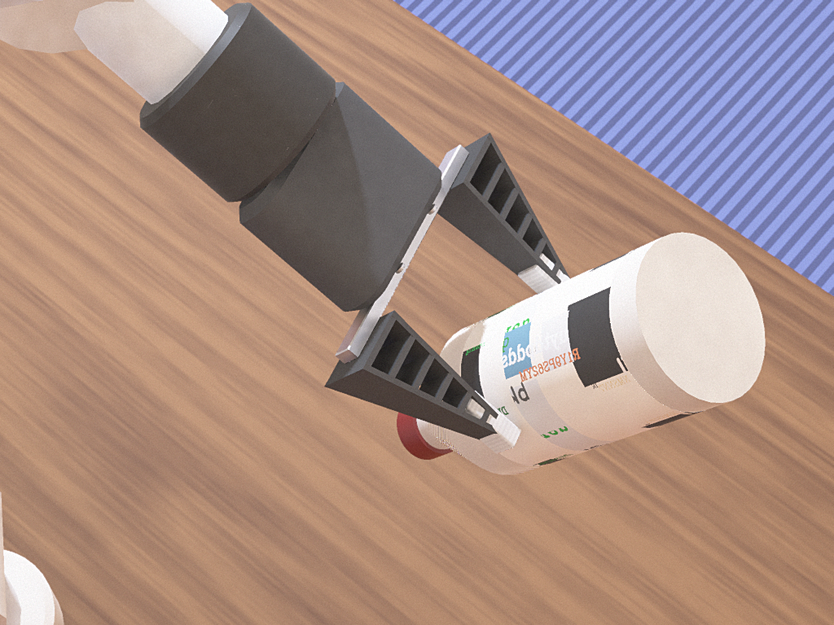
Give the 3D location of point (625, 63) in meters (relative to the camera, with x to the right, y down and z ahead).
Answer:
(0.248, -0.295, 2.148)

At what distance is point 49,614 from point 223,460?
0.133 m

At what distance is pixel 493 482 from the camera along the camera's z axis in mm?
992

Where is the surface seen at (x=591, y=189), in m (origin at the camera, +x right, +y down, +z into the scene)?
(0.105, -0.074, 1.083)

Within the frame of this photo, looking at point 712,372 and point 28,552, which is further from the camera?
point 28,552

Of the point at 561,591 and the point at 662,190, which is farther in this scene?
the point at 662,190

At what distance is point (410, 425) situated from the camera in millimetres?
827

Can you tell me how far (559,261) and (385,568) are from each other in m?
0.254

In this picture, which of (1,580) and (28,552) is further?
(28,552)

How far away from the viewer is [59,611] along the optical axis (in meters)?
0.946

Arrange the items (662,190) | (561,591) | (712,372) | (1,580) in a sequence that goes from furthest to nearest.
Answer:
(662,190) → (561,591) → (1,580) → (712,372)

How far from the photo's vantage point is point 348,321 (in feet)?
3.416

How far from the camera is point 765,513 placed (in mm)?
981

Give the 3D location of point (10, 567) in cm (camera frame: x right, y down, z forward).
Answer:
(-21.0, 13.2, 93.4)

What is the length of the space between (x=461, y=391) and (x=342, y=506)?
0.267 meters

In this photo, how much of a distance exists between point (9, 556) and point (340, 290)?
1.035ft

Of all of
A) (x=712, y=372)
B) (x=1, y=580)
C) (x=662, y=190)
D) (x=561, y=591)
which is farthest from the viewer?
(x=662, y=190)

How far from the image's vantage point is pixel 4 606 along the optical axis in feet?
2.765

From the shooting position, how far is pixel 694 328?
2.292 ft

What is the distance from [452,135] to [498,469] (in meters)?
0.365

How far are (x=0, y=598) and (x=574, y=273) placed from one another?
390 millimetres

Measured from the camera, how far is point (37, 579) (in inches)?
36.66

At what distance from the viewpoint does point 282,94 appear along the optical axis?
27.19 inches
